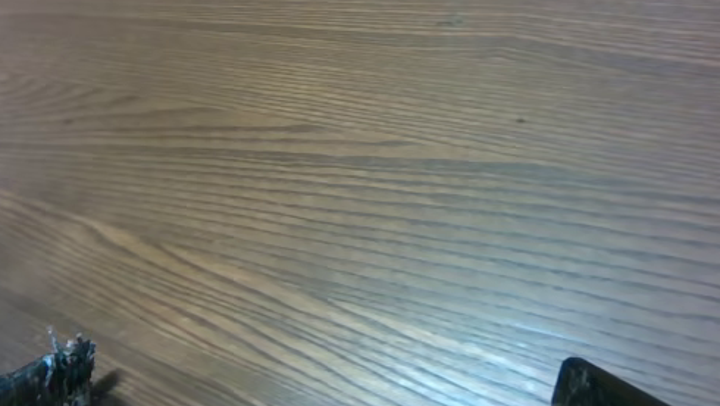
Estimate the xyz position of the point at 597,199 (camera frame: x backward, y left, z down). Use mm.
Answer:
(-289, -138, -2)

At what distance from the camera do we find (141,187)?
367 mm

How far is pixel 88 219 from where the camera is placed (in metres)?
0.365

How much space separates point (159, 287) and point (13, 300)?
0.422 feet

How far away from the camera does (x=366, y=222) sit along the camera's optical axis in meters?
0.313

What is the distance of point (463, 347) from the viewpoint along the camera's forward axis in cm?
26.6

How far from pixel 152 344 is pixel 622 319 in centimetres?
28.0

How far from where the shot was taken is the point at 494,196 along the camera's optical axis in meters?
0.303

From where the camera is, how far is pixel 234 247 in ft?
1.067

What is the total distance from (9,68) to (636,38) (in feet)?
1.928

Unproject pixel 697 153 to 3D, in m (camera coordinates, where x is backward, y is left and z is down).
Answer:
(-0.290, -0.195, -0.028)

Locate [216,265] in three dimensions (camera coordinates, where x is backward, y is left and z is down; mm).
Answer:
(-321, 99, 43)

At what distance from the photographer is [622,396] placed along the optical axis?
0.078m

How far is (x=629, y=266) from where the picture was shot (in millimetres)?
269

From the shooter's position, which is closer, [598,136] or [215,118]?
[598,136]

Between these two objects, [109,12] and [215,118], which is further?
[109,12]

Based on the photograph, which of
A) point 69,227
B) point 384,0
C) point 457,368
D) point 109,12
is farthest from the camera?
point 109,12

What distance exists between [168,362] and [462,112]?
0.258m

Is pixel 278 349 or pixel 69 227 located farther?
pixel 69 227

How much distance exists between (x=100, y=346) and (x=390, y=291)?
0.201 meters

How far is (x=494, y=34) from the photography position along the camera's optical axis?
0.362 meters

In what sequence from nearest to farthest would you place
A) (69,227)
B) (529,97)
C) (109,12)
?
1. (529,97)
2. (69,227)
3. (109,12)

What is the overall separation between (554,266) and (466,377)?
0.261ft
